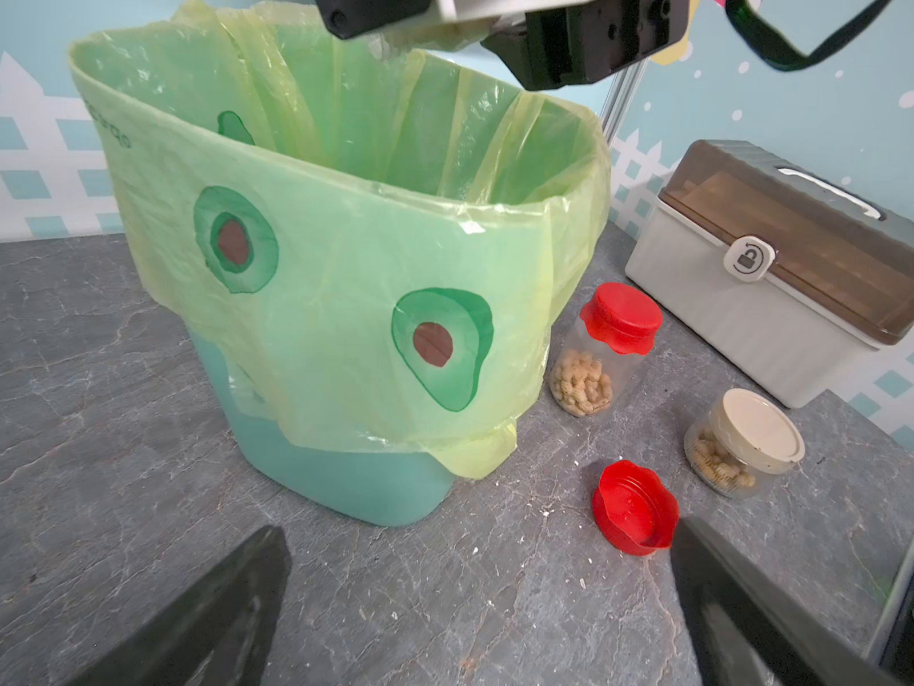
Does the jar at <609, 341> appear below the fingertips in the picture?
no

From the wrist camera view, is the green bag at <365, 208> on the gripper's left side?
yes

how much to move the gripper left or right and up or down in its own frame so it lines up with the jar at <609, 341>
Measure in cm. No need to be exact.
right 12, down 8

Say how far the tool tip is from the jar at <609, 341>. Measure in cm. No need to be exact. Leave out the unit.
29

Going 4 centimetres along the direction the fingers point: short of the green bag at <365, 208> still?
yes

